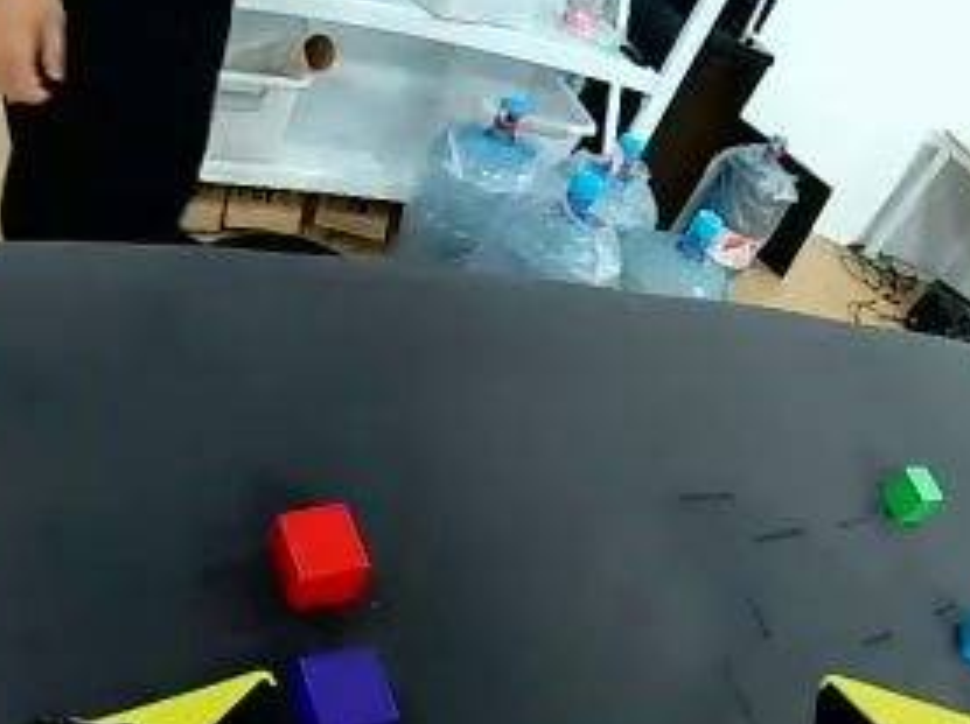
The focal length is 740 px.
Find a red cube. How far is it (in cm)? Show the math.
Pixel: (320, 557)
Edges: (309, 508), (333, 603)
Size in the image = sqrt((333 - 309)^2 + (603 - 508)^2) = 98 px
Real size ≈ 3.9 cm
Depth = focal length * real size / size in the image = 740 * 3.9 / 98 = 29.4 cm
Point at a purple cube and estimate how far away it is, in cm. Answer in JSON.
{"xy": [344, 697], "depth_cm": 23.9}
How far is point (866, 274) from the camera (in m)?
2.828
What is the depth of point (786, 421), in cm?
51.7
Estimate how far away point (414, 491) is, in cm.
34.8
